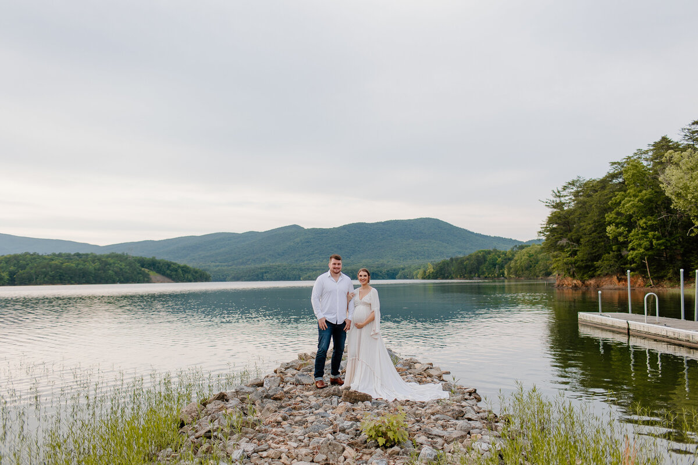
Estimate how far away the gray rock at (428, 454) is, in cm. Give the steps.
Opposite edges: (418, 454), (438, 454)
Physical size: about 27.9 cm
Size in the image = 438 - 418 = 20 px
Focal length: about 450 px
Depth = focal length * physical size / size in the image = 450 * 27.9 / 20 = 627.8 cm
